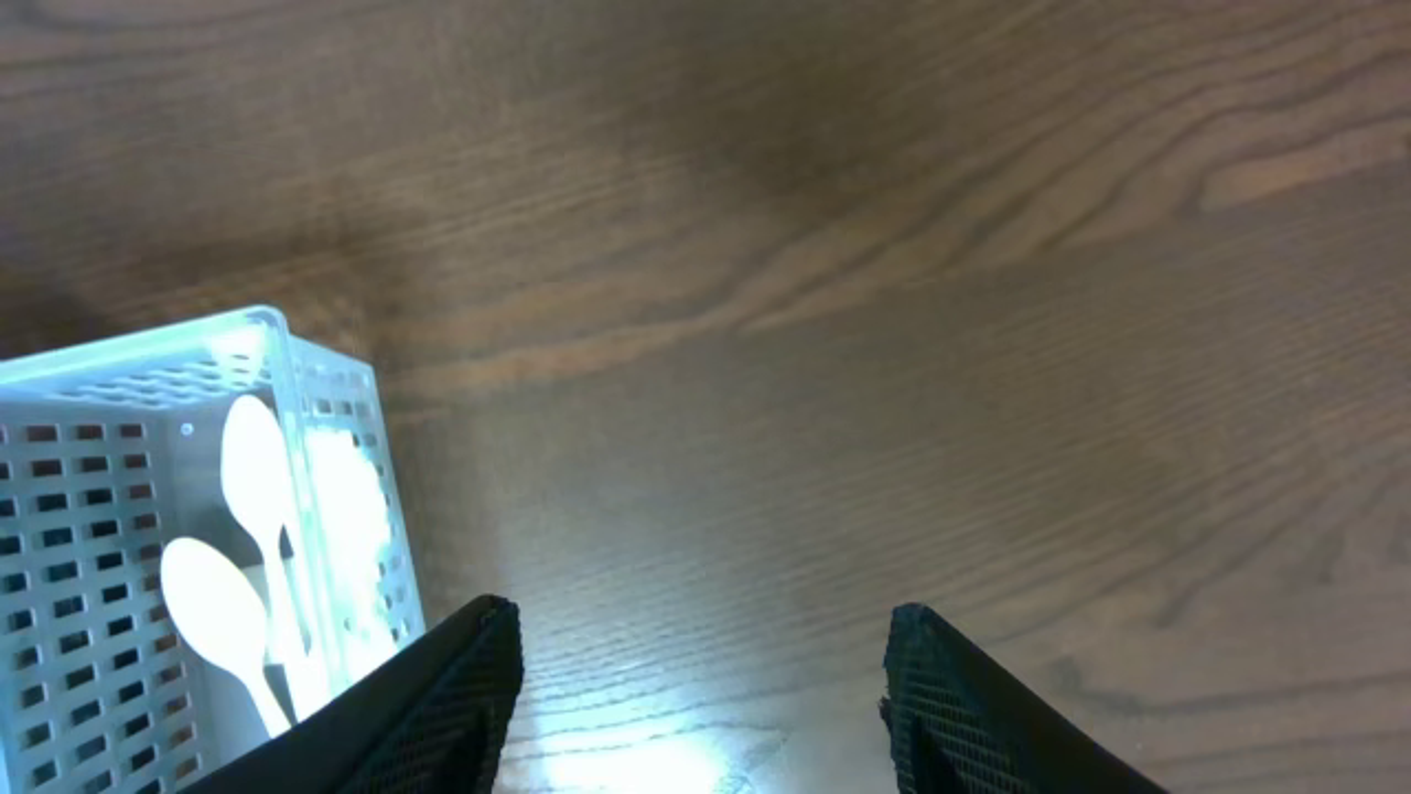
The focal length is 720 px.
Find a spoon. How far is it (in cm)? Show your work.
Location: (212, 598)
Edges: (203, 656), (263, 608)
Apparent size = sqrt((263 - 203)**2 + (656 - 608)**2) = 77 px
Real size ~ 3.2 cm
Distance = focal length * real size / apparent size = 720 * 3.2 / 77 = 29.9 cm
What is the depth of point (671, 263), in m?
0.334
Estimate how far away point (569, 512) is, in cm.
32.8
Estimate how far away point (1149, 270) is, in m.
0.332
